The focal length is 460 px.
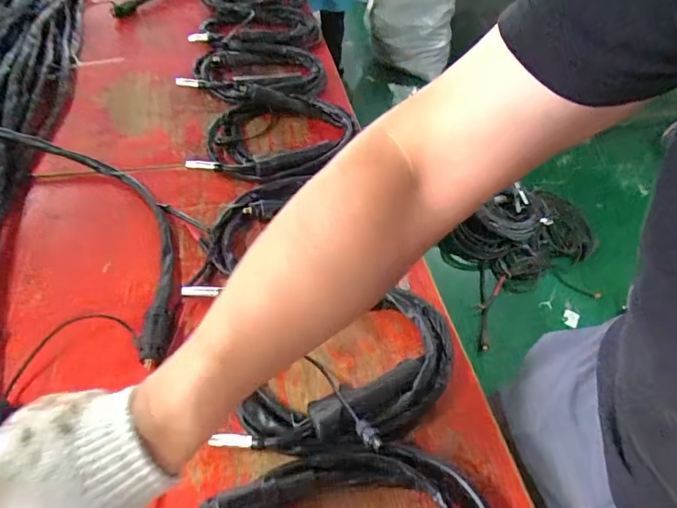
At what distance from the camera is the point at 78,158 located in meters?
0.811

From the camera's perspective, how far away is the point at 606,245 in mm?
1595

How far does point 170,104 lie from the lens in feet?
3.205

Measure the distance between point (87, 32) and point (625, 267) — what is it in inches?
70.77

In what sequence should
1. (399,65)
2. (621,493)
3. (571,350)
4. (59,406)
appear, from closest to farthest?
(59,406), (621,493), (571,350), (399,65)

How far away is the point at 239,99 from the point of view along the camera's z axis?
0.945 metres

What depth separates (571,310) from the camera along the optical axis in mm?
1621

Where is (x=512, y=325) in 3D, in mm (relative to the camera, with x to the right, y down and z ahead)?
(609, 252, 1601)

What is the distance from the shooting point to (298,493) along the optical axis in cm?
49.0

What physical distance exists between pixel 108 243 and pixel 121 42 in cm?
70.6

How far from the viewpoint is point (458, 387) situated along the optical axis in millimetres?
593

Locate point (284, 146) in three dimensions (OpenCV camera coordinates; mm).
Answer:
(-110, -216, 919)

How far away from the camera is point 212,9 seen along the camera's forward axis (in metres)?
1.248

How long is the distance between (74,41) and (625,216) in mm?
1730

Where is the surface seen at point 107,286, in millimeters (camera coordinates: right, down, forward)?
(-346, 49, 685)

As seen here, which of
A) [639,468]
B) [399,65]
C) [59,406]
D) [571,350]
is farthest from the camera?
[399,65]

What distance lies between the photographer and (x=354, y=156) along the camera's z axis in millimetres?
298

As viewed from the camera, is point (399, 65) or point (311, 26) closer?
point (311, 26)

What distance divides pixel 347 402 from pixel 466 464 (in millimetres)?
163

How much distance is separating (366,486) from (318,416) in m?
0.097

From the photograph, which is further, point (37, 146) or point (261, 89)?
point (261, 89)

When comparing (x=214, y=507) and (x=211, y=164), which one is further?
(x=211, y=164)

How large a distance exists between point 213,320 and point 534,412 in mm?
448
